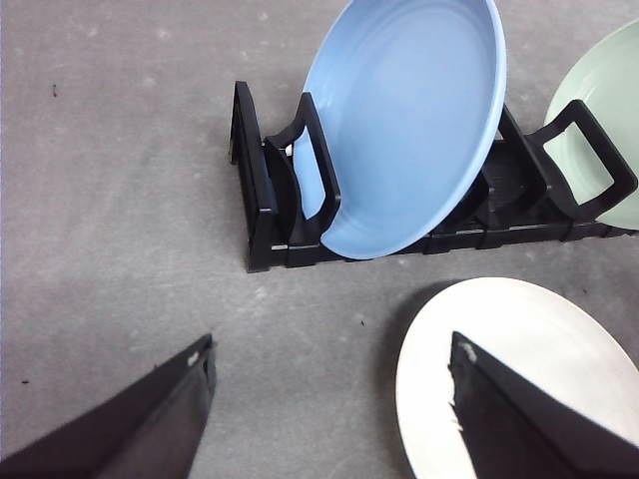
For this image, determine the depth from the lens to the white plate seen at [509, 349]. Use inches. I'd say 14.2 in.
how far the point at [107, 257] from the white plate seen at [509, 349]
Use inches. Around 12.3 in, point to point.
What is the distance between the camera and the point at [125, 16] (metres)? The point at [125, 16] sits about 0.467 m away.
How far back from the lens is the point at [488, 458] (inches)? 3.9 in.
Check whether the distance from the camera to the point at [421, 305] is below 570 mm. Yes.
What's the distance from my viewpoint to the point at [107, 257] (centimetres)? Close to 32.4 cm.
